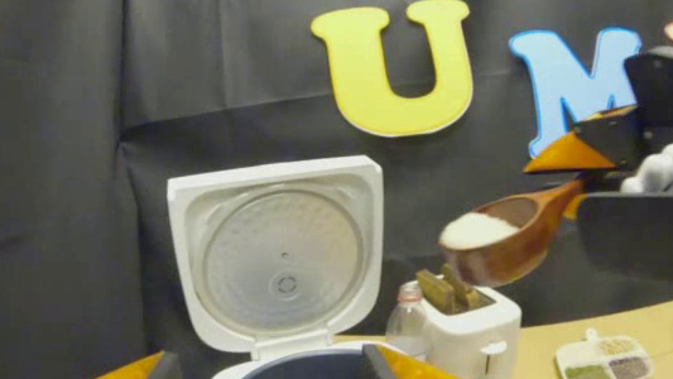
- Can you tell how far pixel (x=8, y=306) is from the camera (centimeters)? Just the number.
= 55.2
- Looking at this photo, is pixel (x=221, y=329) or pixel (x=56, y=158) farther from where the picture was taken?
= pixel (x=56, y=158)
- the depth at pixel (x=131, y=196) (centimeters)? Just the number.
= 92.8
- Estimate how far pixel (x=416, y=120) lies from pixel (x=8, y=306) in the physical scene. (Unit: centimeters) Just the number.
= 94.7
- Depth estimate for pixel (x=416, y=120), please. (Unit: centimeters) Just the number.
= 84.7
